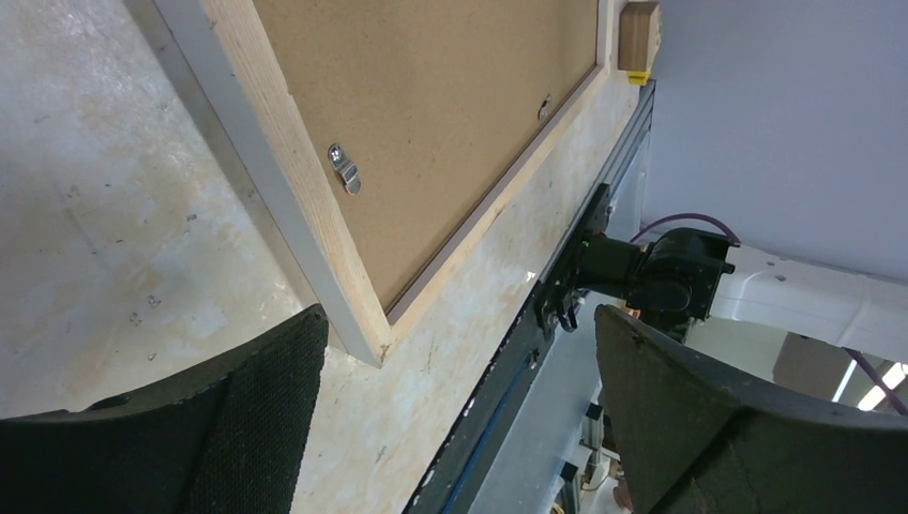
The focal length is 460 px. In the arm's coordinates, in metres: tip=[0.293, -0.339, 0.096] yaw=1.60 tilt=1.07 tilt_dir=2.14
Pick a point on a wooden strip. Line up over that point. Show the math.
Wooden strip: at (215, 26)
Spot straight below the gripper: (311, 268)
Gap right in the picture ≈ -0.031 m
Gap up in the picture ≈ 0.085 m
Picture right, in the arm's axes = (cos(yaw), sin(yaw)) = (cos(1.60), sin(1.60)) = (-0.029, 1.000)
Picture up, in the arm's axes = (-sin(yaw), cos(yaw)) = (-1.000, -0.029)
Move = gap right * picture right + gap up * picture up = -0.031 * (-0.029, 1.000) + 0.085 * (-1.000, -0.029) = (-0.084, -0.033) m
New position = tip + move = (0.293, -0.339) + (-0.084, -0.033) = (0.209, -0.372) m
Length of the move = sqrt((-0.084)^2 + (-0.033)^2) = 0.090 m
Lined up before moving (within 0.02 m)? 0.090 >= 0.02, so no
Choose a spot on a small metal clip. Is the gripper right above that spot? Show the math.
Small metal clip: at (345, 168)
Spot straight below the gripper: (311, 268)
Gap right in the picture ≈ 0.023 m
Gap up in the picture ≈ 0.035 m
Picture right, in the arm's axes = (cos(yaw), sin(yaw)) = (cos(1.60), sin(1.60)) = (-0.029, 1.000)
Picture up, in the arm's axes = (-sin(yaw), cos(yaw)) = (-1.000, -0.029)
Move = gap right * picture right + gap up * picture up = 0.023 * (-0.029, 1.000) + 0.035 * (-1.000, -0.029) = (-0.036, 0.022) m
New position = tip + move = (0.293, -0.339) + (-0.036, 0.022) = (0.257, -0.317) m
Length of the move = sqrt((-0.036)^2 + 0.022^2) = 0.042 m
Lined up (within 0.02 m)? 0.042 >= 0.02, so no
